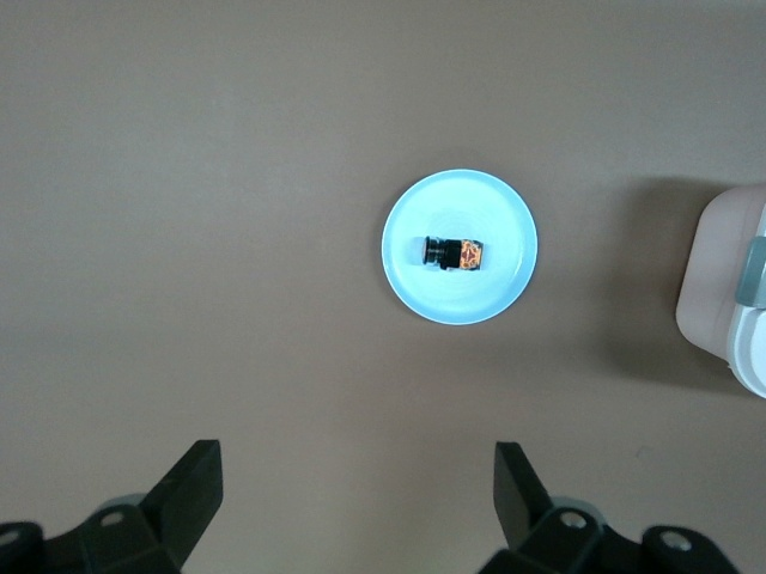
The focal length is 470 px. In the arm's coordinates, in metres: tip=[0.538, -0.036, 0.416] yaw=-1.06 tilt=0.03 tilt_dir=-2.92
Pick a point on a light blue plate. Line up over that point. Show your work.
Light blue plate: pixel (456, 203)
Going straight down, the gripper lands at: (381, 303)
Error right in the picture ≈ 0.093 m
Error up in the picture ≈ 0.121 m
Picture right, in the arm's axes = (cos(yaw), sin(yaw)) = (cos(-1.06), sin(-1.06)) = (0.489, -0.872)
Picture up, in the arm's axes = (-sin(yaw), cos(yaw)) = (0.872, 0.489)
Move = error right * picture right + error up * picture up = 0.093 * (0.489, -0.872) + 0.121 * (0.872, 0.489) = (0.151, -0.022) m
Target = tip + move = (0.538, -0.036) + (0.151, -0.022) = (0.689, -0.058) m
Length of the move = sqrt(0.151^2 + (-0.022)^2) = 0.153 m
Lined up already (within 0.02 m)? 0.153 >= 0.02, so no
